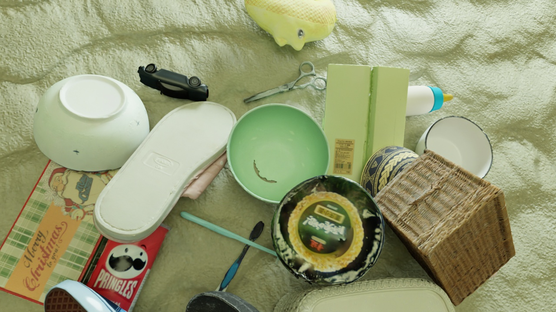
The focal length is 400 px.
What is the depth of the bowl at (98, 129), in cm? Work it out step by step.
Edges: (33, 125), (149, 125)
Physical span across the line of sight ≈ 16.2 cm
Span in the image = 149 - 33 = 116 px
Distance = focal length · physical span / span in the image = 400 · 16.2 / 116 = 55.9 cm
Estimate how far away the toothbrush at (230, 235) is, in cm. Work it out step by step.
Edges: (180, 213), (277, 255)
Physical span across the line of sight ≈ 15.3 cm
Span in the image = √((277 - 180)² + (255 - 213)²) = 106 px
Distance = focal length · physical span / span in the image = 400 · 15.3 / 106 = 57.7 cm
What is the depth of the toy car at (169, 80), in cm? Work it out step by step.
Edges: (137, 72), (208, 93)
Physical span across the line of sight ≈ 11.7 cm
Span in the image = √((208 - 137)² + (93 - 72)²) = 74 px
Distance = focal length · physical span / span in the image = 400 · 11.7 / 74 = 63.2 cm
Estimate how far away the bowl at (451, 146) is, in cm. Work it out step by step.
Edges: (420, 137), (491, 163)
Physical span across the line of sight ≈ 12.5 cm
Span in the image = √((491 - 420)² + (163 - 137)²) = 76 px
Distance = focal length · physical span / span in the image = 400 · 12.5 / 76 = 65.8 cm
